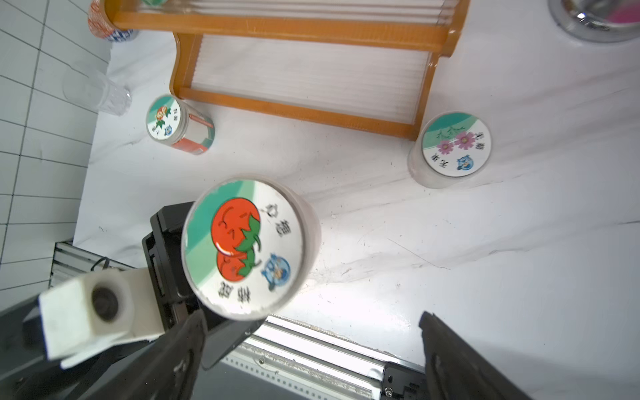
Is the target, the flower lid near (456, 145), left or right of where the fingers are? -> Looks like right.
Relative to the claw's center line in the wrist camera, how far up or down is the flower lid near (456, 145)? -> Nudge it 2.1 cm up.
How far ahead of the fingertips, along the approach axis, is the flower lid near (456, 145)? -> Approx. 21.4 cm.
